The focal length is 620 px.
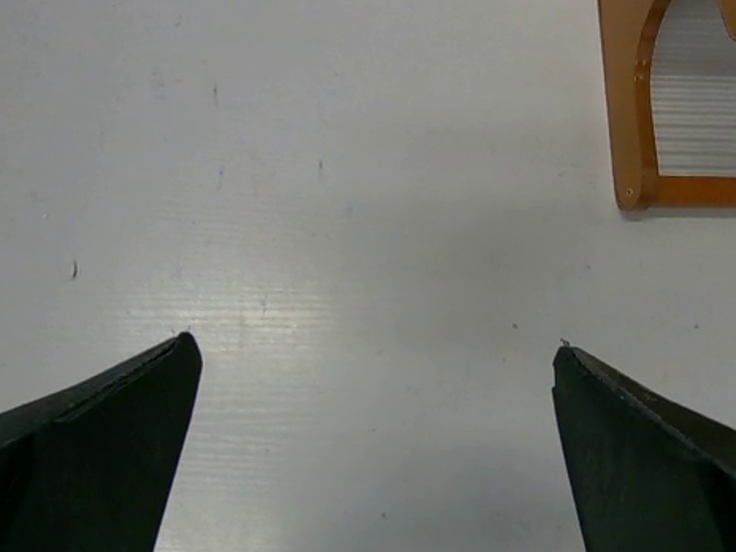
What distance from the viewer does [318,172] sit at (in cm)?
41.0

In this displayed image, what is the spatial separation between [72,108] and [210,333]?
17.4 centimetres

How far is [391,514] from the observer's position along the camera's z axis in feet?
1.218

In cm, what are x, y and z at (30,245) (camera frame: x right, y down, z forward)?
(-20.9, -1.9, 39.4)

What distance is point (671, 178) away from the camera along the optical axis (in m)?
0.389

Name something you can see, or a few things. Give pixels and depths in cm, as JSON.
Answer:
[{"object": "table", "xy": [291, 137], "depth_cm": 41.3}]

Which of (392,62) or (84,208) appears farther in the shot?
(392,62)

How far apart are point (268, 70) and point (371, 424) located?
9.55 inches

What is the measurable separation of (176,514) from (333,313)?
150 mm

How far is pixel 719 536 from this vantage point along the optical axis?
71 millimetres

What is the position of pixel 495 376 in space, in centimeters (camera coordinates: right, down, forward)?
(8.1, 6.4, 38.9)

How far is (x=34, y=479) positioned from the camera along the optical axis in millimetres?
86

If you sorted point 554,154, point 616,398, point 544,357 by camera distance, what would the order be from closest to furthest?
point 616,398, point 544,357, point 554,154

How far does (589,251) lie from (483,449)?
14.8 centimetres

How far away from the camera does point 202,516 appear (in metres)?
0.368

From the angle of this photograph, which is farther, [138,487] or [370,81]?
[370,81]

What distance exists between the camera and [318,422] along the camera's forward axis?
38.0cm

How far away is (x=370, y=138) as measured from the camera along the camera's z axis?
41.5 centimetres
